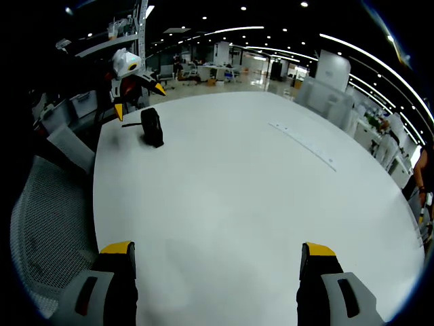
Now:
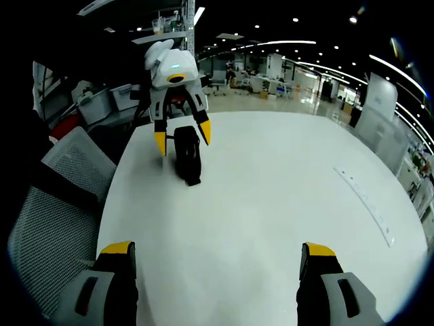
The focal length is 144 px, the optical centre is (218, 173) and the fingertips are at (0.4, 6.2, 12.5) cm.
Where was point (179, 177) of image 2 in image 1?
[147, 145]
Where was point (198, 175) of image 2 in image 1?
[162, 140]
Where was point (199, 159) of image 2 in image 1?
[160, 130]
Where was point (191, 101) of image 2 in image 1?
[147, 83]
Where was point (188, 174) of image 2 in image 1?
[154, 141]
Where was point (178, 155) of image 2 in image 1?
[144, 129]
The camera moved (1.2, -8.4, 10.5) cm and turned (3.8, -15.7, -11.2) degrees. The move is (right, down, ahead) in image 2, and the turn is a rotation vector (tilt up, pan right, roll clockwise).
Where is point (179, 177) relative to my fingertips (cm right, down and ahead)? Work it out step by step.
Match in image 1: (147, 145)
Lens distortion: too large to triangulate
Depth ≈ 28.1 cm
Right of the camera ≈ -7.9 cm
Down from the camera ≈ 0.7 cm
Offset = (right, down, depth) - fingertips = (-7.9, 0.7, 28.1) - (0.4, 6.2, 12.5) = (-8.3, -5.5, 15.6) cm
Between the fingers? no
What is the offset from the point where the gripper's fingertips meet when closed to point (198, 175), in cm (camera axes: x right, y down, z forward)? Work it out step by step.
Match in image 1: (162, 140)
Lens distortion: too large to triangulate
Depth ≈ 27.3 cm
Right of the camera = (x - centre x) * depth / focal length = (198 - 218) * 27.3 / 144 = -3.8 cm
Down from the camera = (y - centre y) * depth / focal length = (175 - 173) * 27.3 / 144 = 0.4 cm
Offset = (right, down, depth) - fingertips = (-3.8, 0.4, 27.3) - (0.4, 6.2, 12.5) = (-4.2, -5.8, 14.8) cm
Between the fingers? no
